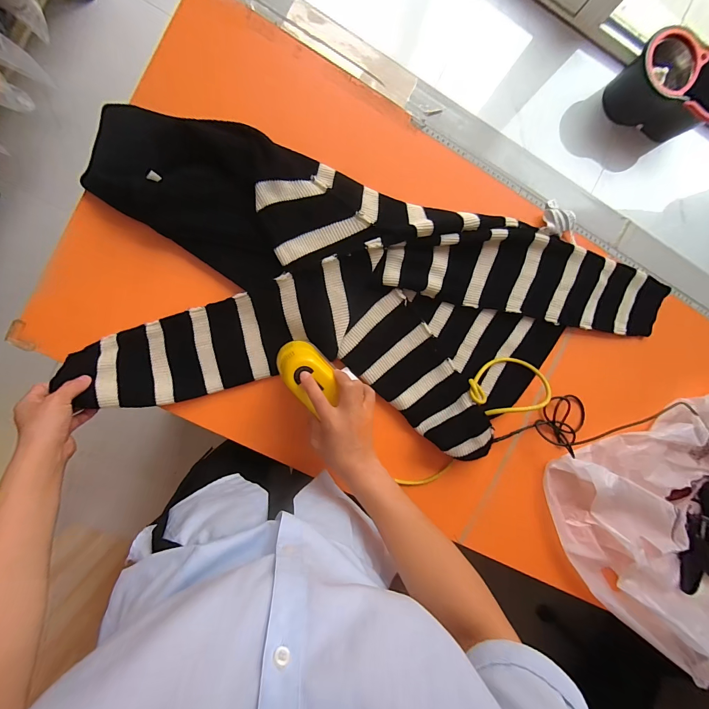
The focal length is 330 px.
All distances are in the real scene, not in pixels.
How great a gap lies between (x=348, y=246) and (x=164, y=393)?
358mm

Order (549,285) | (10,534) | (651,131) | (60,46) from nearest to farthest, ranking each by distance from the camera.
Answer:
(10,534) → (549,285) → (60,46) → (651,131)

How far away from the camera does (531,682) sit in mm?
273

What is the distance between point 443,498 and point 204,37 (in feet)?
2.683

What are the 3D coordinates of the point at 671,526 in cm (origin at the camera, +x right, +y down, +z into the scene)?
(59.2, 32.2, 61.5)

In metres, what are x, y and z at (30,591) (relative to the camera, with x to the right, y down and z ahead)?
(-0.308, 0.226, 0.314)

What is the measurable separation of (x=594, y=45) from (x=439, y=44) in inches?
24.26

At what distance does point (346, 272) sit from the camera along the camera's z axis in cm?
50.0

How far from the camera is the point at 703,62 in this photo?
3.790 feet

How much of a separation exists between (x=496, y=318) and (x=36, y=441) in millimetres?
661

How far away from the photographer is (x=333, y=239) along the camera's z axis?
50.3 cm

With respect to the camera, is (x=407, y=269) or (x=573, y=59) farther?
(x=573, y=59)

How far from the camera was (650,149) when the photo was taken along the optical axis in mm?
1454

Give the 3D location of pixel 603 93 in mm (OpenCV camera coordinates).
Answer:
(1034, -1084, 1371)

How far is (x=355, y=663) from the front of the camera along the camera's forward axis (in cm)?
21.2

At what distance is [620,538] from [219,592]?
729 mm

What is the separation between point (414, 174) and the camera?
0.550 metres

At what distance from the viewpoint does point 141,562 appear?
0.372m

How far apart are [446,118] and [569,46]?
142.3 cm

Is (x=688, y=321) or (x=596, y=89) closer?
(x=688, y=321)

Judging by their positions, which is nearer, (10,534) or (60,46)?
(10,534)

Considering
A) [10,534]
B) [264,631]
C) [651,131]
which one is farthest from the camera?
[651,131]

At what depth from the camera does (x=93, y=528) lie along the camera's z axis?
1.127 meters
